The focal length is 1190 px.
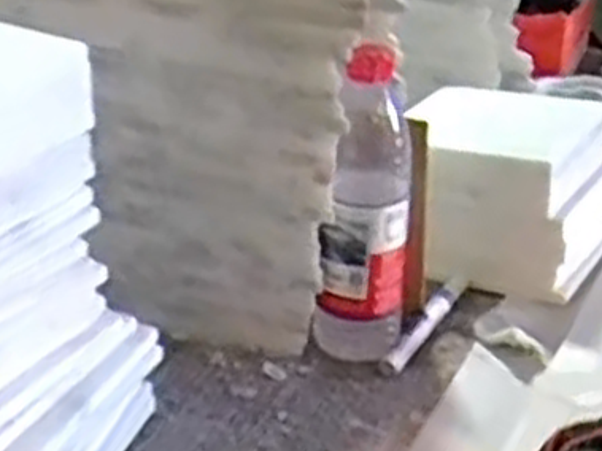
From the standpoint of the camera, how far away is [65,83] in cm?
67.4

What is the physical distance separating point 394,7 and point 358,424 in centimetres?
28.1

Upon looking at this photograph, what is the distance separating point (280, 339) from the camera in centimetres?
86.4

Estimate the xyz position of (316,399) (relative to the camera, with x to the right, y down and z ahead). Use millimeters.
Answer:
(11, 118, 814)

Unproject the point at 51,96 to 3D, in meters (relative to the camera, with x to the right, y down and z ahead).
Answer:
(-0.140, -0.073, 0.677)

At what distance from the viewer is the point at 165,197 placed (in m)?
0.857

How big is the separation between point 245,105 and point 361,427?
0.227 metres

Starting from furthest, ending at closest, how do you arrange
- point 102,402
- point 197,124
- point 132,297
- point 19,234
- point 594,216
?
point 594,216 → point 132,297 → point 197,124 → point 102,402 → point 19,234

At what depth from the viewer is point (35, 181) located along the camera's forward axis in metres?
0.646

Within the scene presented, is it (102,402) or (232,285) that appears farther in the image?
(232,285)

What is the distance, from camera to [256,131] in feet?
2.614

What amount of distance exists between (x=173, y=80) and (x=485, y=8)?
0.427m

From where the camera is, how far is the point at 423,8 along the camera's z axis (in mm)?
1142

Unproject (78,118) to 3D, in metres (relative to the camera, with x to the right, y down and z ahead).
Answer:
(-0.125, -0.060, 0.676)

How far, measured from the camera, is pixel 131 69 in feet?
2.704

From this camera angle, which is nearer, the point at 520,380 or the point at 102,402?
the point at 102,402

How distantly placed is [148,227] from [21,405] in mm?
230

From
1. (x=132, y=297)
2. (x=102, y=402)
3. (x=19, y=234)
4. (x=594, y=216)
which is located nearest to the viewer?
(x=19, y=234)

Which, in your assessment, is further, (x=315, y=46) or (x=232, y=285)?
(x=232, y=285)

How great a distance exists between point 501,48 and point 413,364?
1.448 ft

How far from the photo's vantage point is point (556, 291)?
0.918 meters

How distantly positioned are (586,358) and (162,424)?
0.298 m

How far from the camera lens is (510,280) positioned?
3.090 ft
